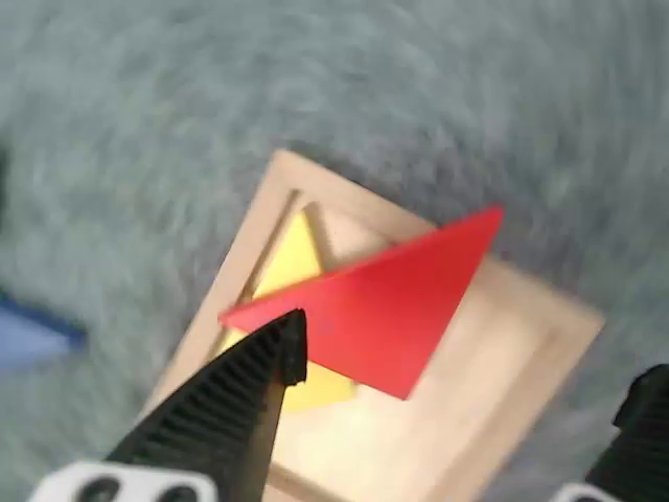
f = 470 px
Prompt: Camera-to-surface at (299, 167) range?
(1) 3.0 in
(2) 11.8 in
(3) 6.0 in
Response: 3

Prompt: Is the surface at (31, 380) at less than 3 in from the camera?
(1) Yes
(2) No
Response: 2

Prompt: What's the depth of the surface at (527, 90) in this frame?
(1) 3.0 in
(2) 5.8 in
Response: 2

Prompt: Guess how far the surface at (87, 133) is from the lens.
(1) 4.3 in
(2) 2.0 in
(3) 2.9 in
(4) 6.4 in
Response: 4

